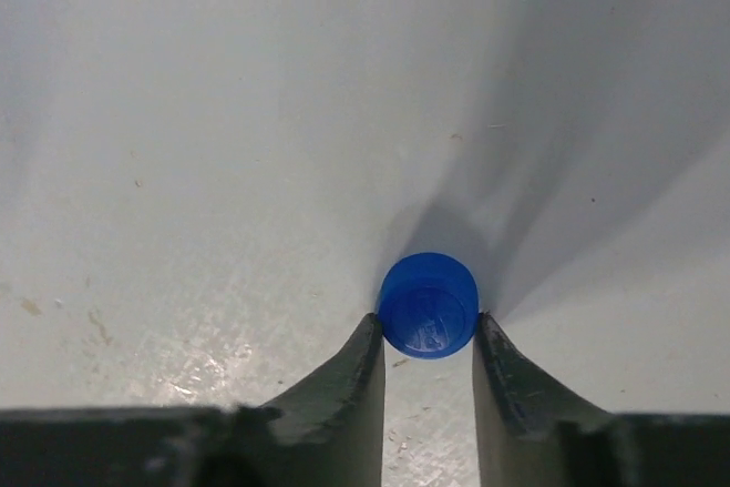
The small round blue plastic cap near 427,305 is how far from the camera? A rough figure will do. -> Estimated at 0.13 metres.
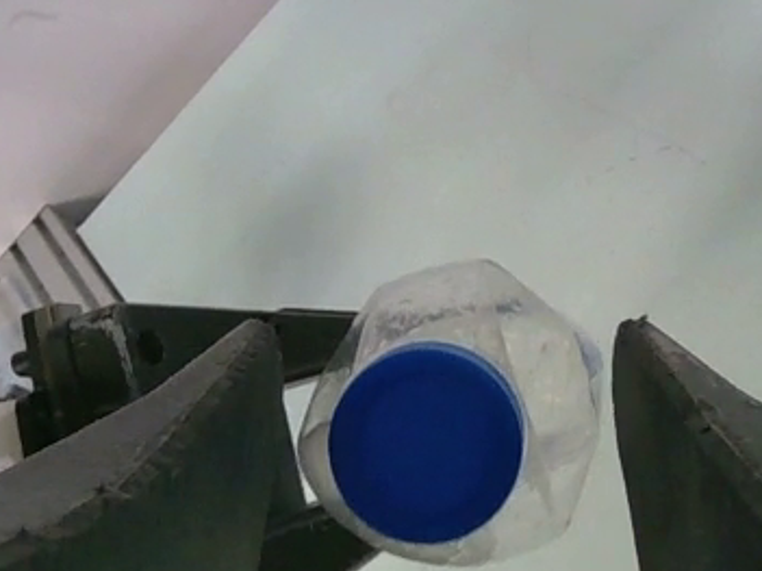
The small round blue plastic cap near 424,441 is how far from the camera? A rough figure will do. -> Estimated at 0.13 metres.
